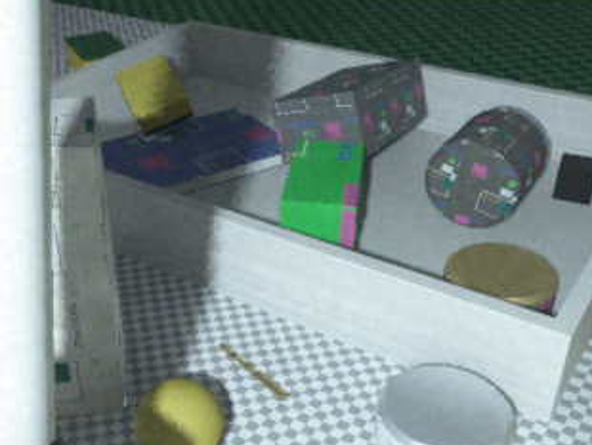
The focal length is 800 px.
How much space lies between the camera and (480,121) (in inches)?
30.30

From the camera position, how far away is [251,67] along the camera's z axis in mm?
1040

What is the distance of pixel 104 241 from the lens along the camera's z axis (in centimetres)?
48.0

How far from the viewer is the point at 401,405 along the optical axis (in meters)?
0.52

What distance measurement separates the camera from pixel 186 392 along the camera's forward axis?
0.49m

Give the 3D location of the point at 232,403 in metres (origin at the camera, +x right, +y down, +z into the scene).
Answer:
(-0.045, 0.128, 0.563)

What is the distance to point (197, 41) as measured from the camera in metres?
1.06

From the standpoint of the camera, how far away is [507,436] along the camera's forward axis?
0.50 meters

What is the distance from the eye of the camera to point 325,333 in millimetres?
631

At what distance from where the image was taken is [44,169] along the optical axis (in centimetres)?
23.5

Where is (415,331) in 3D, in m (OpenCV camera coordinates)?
(0.084, 0.078, 0.583)
